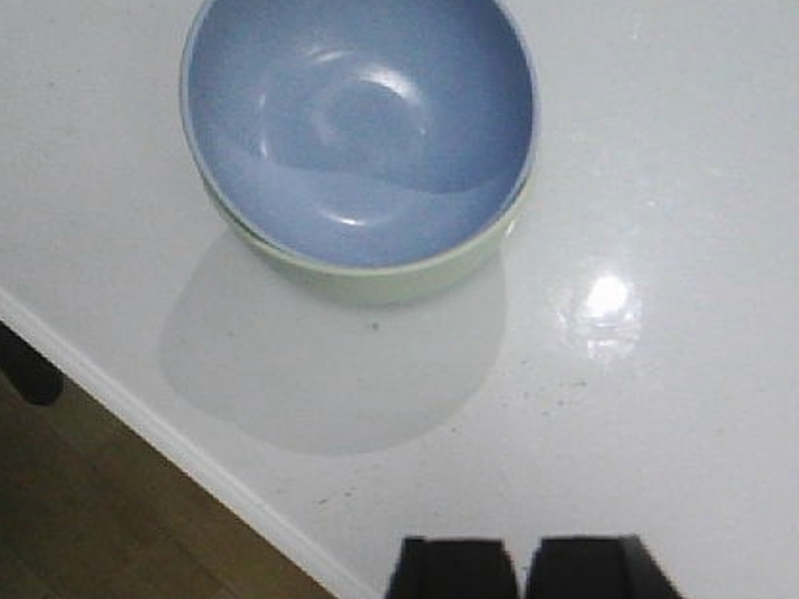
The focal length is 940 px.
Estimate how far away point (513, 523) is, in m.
0.364
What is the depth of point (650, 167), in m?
0.450
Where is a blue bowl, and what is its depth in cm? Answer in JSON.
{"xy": [360, 96], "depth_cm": 41.8}
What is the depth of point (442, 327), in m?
0.403
